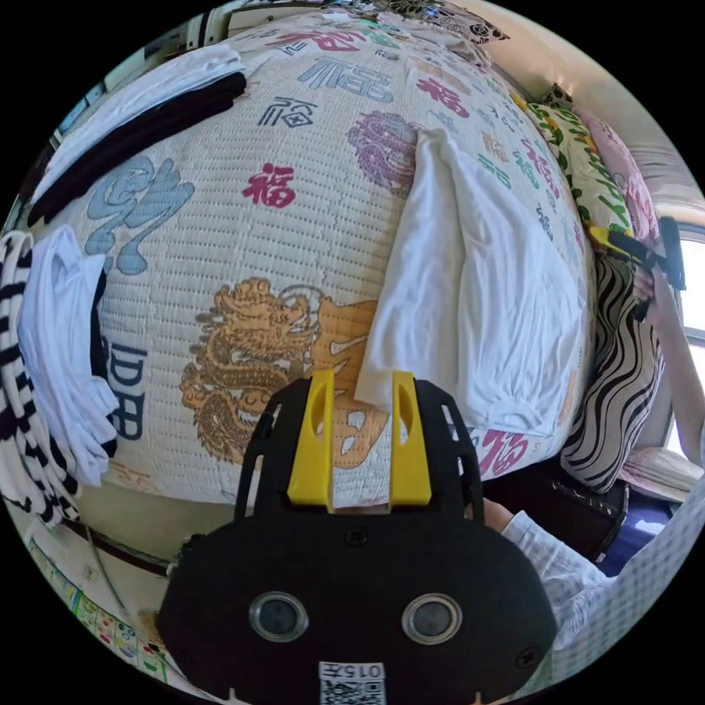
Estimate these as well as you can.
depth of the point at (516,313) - 28.3 centimetres
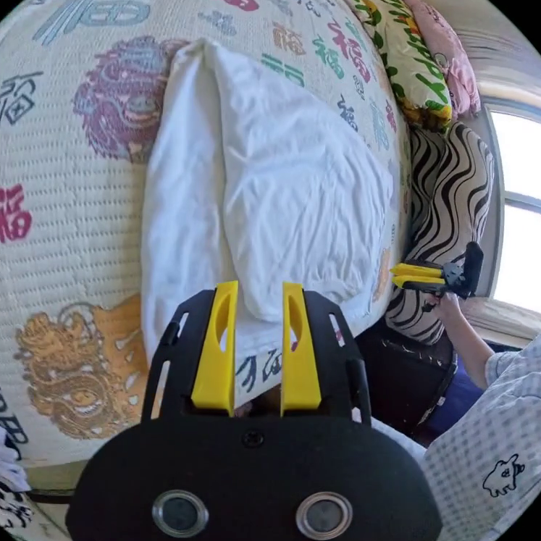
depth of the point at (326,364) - 7.2 centimetres
